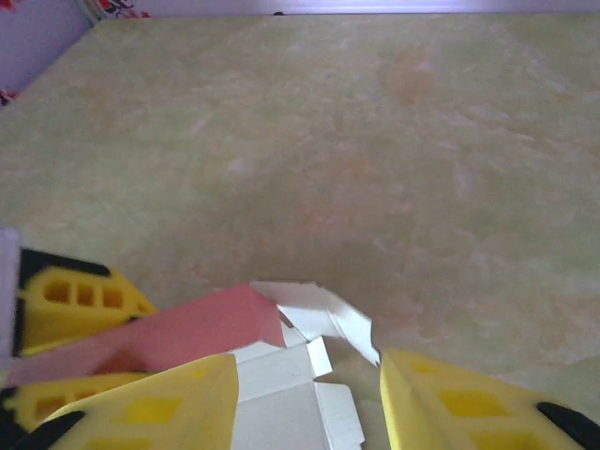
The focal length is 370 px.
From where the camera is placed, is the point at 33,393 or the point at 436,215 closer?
the point at 33,393

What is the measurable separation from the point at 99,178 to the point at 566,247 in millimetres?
486

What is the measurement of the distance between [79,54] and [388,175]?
62.3cm

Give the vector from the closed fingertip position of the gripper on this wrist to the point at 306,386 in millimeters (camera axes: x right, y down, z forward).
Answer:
(1, 80, 170)

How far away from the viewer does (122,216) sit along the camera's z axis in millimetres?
398

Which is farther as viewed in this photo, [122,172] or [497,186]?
[122,172]

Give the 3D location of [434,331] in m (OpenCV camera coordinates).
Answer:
(0.096, 0.077, 0.266)

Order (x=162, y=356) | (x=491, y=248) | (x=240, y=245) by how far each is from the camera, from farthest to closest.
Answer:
(x=240, y=245) > (x=491, y=248) > (x=162, y=356)

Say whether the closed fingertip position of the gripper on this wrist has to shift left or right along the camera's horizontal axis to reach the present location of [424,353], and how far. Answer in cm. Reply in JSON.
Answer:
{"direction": "right", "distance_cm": 8.5}

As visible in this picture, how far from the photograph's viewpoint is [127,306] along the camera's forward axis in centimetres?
16.7

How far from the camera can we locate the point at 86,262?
162 mm

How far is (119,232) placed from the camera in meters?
0.387

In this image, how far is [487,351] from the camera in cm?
25.1

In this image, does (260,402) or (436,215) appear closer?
(260,402)

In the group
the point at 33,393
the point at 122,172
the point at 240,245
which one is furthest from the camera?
the point at 122,172

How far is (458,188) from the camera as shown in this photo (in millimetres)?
328

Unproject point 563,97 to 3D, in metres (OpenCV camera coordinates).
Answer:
(0.262, -0.129, 0.362)

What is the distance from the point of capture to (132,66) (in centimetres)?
58.3

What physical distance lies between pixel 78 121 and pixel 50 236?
0.208 m

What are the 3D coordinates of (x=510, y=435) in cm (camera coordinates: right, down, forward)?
(3.3, 3.4, 5.8)

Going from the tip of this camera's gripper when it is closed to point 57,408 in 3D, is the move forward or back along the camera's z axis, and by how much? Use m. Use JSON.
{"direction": "forward", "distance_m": 0.033}

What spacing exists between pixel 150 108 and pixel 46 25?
35.7 centimetres

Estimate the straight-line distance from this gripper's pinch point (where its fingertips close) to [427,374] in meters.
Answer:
0.030

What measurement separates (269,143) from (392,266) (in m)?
0.202

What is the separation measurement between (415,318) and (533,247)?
0.110 m

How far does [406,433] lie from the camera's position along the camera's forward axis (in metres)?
0.074

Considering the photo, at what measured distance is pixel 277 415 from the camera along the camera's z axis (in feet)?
0.839
